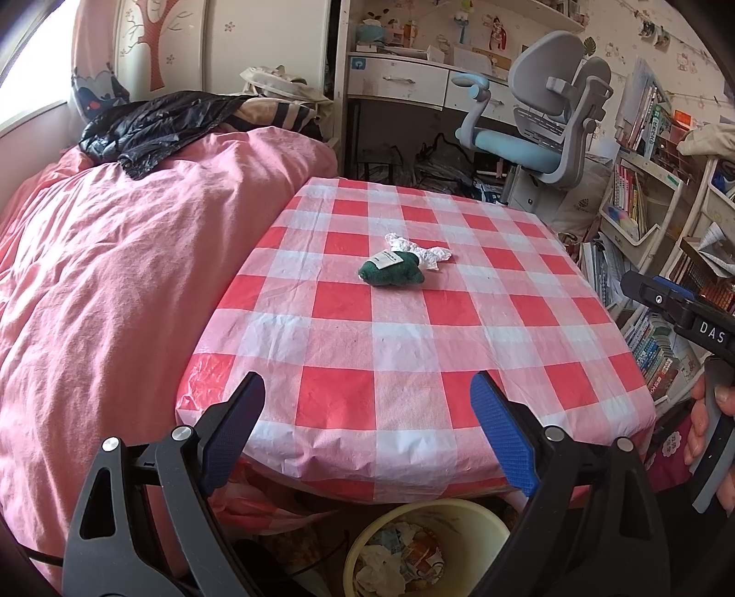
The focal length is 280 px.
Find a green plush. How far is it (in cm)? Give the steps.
Position in the image: (399, 274)
Edges: (358, 274), (418, 266)
Size in the image = √((418 - 358)² + (274 - 266)²) = 61 px
True size ≈ 6.6 cm
Depth = focal length · true size / size in the image = 280 · 6.6 / 61 = 30.3 cm
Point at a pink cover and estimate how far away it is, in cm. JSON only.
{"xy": [366, 372], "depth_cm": 22.1}
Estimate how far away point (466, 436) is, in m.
0.183
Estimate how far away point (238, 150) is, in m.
0.488
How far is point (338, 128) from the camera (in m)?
1.003
